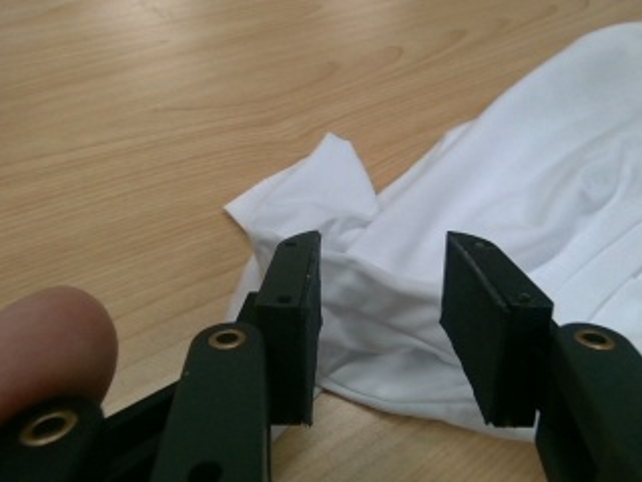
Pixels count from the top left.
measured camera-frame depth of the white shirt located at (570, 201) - 7in
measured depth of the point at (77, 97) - 8in
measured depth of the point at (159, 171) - 7in
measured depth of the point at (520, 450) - 5in
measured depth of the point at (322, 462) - 5in
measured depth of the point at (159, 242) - 6in
